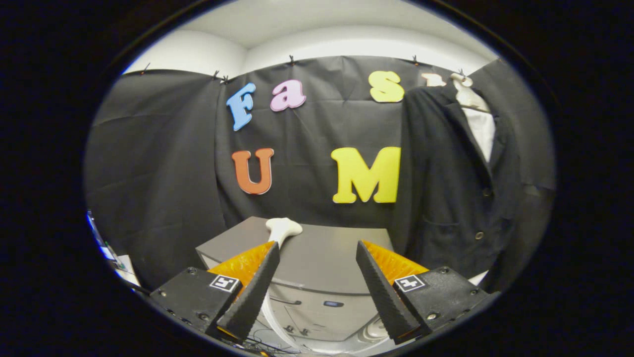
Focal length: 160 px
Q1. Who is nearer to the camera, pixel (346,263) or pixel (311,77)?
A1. Pixel (346,263).

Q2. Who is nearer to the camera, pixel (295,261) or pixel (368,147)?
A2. Pixel (295,261).

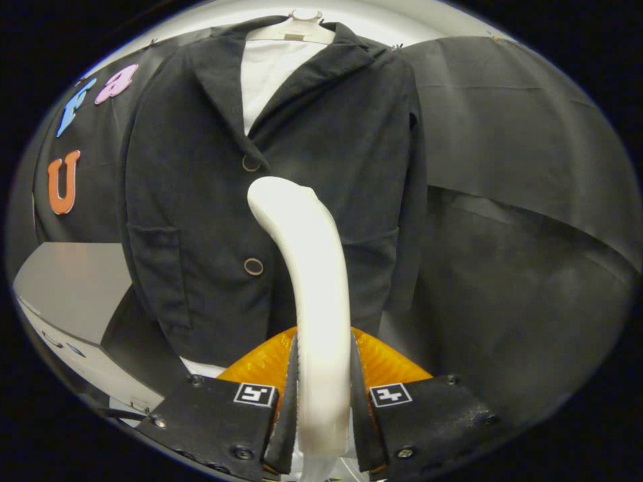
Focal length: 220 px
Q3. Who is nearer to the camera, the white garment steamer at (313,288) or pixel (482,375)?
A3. The white garment steamer at (313,288).

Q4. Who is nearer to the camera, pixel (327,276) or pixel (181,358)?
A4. Pixel (327,276).

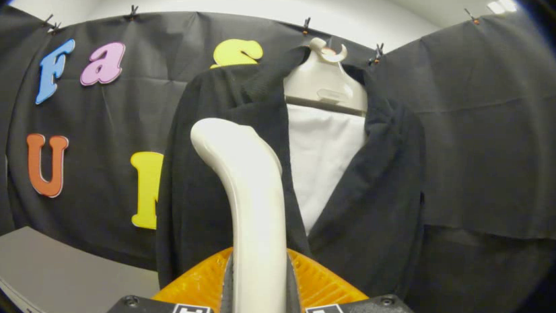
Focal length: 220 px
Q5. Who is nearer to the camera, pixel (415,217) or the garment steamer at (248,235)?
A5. The garment steamer at (248,235).

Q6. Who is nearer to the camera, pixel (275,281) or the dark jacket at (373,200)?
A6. Pixel (275,281).

